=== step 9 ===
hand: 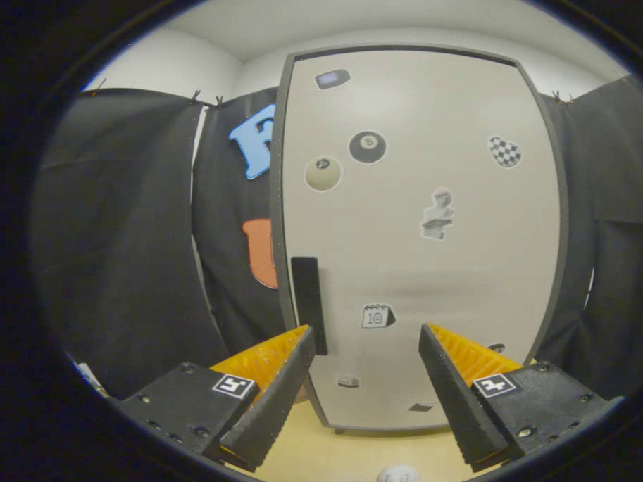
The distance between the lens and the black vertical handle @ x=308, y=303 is 281 mm.
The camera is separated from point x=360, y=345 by 286 mm.
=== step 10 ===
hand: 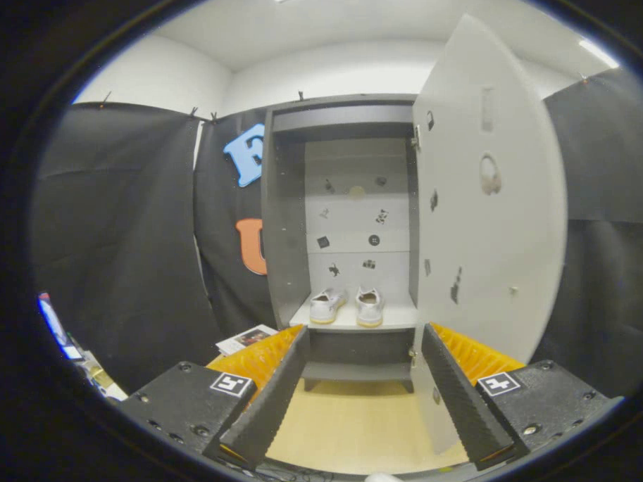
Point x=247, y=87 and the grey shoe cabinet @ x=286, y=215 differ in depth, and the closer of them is the grey shoe cabinet @ x=286, y=215.
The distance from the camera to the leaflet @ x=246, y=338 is 820 mm.
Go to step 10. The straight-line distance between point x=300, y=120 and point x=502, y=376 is 625 mm.
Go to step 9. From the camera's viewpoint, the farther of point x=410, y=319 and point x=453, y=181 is point x=410, y=319.
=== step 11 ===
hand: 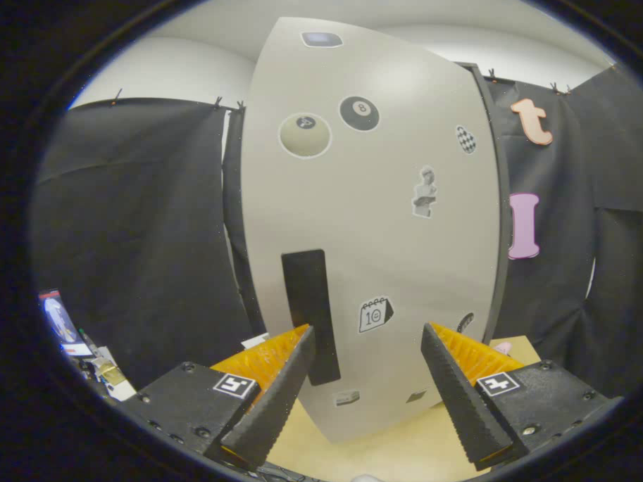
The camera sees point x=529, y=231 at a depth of 691 mm.
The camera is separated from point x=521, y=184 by 671 mm.
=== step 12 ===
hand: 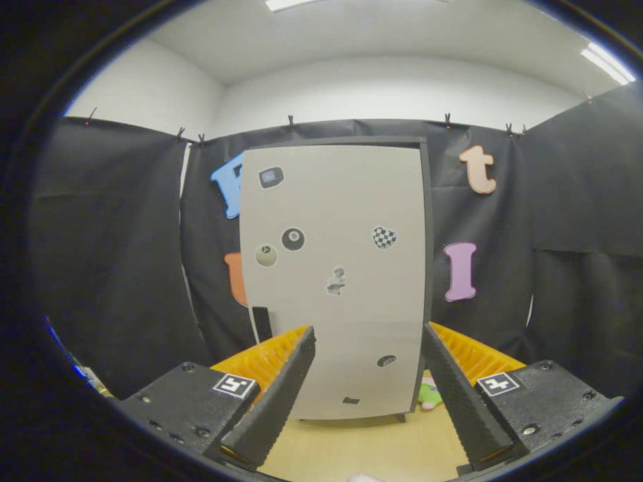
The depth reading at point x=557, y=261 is 652 mm.
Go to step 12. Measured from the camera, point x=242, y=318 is 1121 mm away.
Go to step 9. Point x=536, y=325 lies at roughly 204 mm from the camera.
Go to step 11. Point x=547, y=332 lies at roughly 678 mm from the camera.
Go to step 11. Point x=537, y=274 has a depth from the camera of 698 mm.
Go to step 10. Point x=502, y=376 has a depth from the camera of 56 mm.
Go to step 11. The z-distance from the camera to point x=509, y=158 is 673 mm.
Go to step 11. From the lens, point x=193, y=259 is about 922 mm away.
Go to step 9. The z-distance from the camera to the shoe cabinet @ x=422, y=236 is 243 mm.
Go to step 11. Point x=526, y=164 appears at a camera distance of 635 mm.
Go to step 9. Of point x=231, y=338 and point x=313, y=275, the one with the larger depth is point x=231, y=338.
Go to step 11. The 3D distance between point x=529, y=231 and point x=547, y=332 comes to 696 mm.
